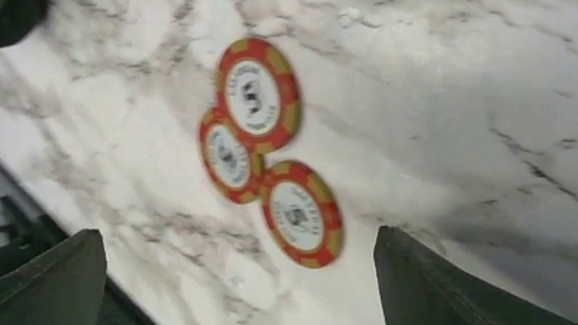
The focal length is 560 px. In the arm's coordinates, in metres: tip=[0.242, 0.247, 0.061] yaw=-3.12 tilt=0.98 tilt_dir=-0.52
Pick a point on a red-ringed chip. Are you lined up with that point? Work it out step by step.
Red-ringed chip: at (302, 212)
Going straight down, the gripper lands at: (359, 190)
Offset right in the image ~ -0.023 m
Offset up in the image ~ -0.017 m
Image right, in the arm's axes = (cos(yaw), sin(yaw)) = (cos(-3.12), sin(-3.12)) = (-1.000, -0.022)
Image up, in the arm's axes = (-sin(yaw), cos(yaw)) = (0.022, -1.000)
Move = offset right * image right + offset up * image up = -0.023 * (-1.000, -0.022) + (-0.017) * (0.022, -1.000) = (0.023, 0.018) m
Goal = tip + move = (0.242, 0.247) + (0.023, 0.018) = (0.265, 0.265) m
Distance to move = sqrt(0.023**2 + 0.018**2) = 0.029 m
Lined up (within 0.02 m)? 0.029 >= 0.02, so no
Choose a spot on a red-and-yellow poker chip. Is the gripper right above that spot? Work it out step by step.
Red-and-yellow poker chip: at (235, 166)
Going straight down, the gripper lands at: (359, 190)
Offset right in the image ~ -0.060 m
Offset up in the image ~ -0.013 m (as if seen from straight overhead; perspective puts the point's pixel above the landing spot)
Image right, in the arm's axes = (cos(yaw), sin(yaw)) = (cos(-3.12), sin(-3.12)) = (-1.000, -0.022)
Image up, in the arm's axes = (-sin(yaw), cos(yaw)) = (0.022, -1.000)
Move = offset right * image right + offset up * image up = -0.060 * (-1.000, -0.022) + (-0.013) * (0.022, -1.000) = (0.060, 0.014) m
Goal = tip + move = (0.242, 0.247) + (0.060, 0.014) = (0.302, 0.261) m
Distance to move = sqrt(0.060**2 + 0.014**2) = 0.062 m
Lined up (within 0.02 m)? 0.062 >= 0.02, so no
